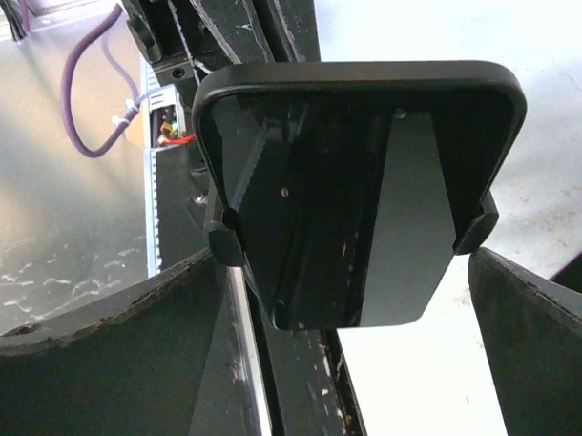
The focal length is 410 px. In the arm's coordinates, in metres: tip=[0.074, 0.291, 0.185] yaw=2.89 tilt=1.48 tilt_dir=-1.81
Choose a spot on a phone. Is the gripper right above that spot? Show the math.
Phone: at (356, 149)
Going straight down, the gripper lands at: (344, 257)
Offset right in the picture ≈ 0.010 m
Offset up in the picture ≈ -0.004 m
Picture right, in the arm's axes = (cos(yaw), sin(yaw)) = (cos(2.89), sin(2.89)) = (-0.969, 0.249)
Picture up, in the arm's axes = (-sin(yaw), cos(yaw)) = (-0.249, -0.969)
Move = offset right × picture right + offset up × picture up = 0.010 × (-0.969, 0.249) + (-0.004) × (-0.249, -0.969) = (-0.009, 0.006) m
Goal = tip + move = (0.074, 0.291) + (-0.009, 0.006) = (0.065, 0.297) m
Length of the move = √((-0.009)² + 0.006²) = 0.011 m
Lined up (within 0.02 m)? 0.011 < 0.02, so yes
